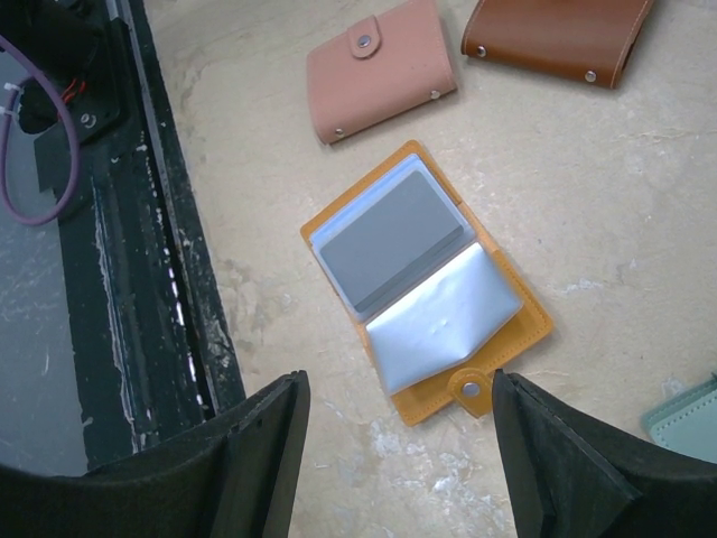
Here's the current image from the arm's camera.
Measured in 3D, the distance from the grey credit card at (394, 241) to the spot at pixel (282, 335) is 4.2 inches.
Measured in 3D, the distance from the spot at pixel (655, 91) to the spot at pixel (428, 272) is 6.8 inches.
Measured in 3D, the distance from the spot at pixel (616, 192) to the spot at pixel (644, 75) is 3.0 inches.
Measured in 3D, the distance from the spot at pixel (196, 476) to the spot at pixel (464, 506) is 9.3 inches.
The spot at pixel (196, 476) lies at roughly 2.8 inches from the camera.
The range from the camera to the grey credit card at (394, 241) is 12.2 inches.
